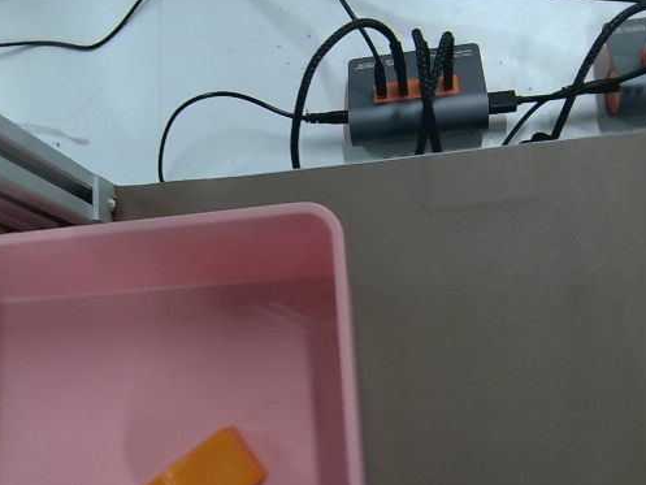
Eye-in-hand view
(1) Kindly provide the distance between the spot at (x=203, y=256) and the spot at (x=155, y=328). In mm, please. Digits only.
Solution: 79
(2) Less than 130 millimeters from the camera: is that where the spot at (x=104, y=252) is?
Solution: No.
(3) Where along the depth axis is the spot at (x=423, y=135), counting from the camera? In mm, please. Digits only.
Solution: 372
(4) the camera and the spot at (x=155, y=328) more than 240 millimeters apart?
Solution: Yes.
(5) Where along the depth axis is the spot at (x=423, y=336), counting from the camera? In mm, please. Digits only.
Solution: 308
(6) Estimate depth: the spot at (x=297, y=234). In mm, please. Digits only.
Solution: 250
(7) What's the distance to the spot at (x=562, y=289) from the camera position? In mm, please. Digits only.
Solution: 303
